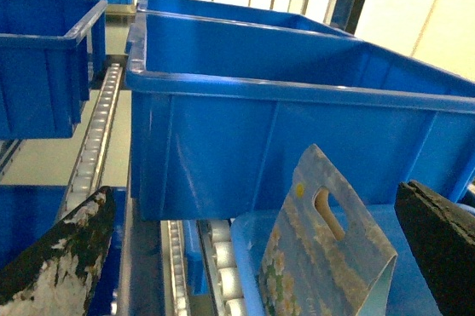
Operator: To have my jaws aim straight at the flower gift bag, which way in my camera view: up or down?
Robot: down
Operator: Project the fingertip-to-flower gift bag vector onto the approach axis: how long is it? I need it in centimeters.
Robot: 7
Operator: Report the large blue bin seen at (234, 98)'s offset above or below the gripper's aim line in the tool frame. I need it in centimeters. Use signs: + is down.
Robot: 7
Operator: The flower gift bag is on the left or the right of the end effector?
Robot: right
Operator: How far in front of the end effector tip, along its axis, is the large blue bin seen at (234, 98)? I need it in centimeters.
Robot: 20
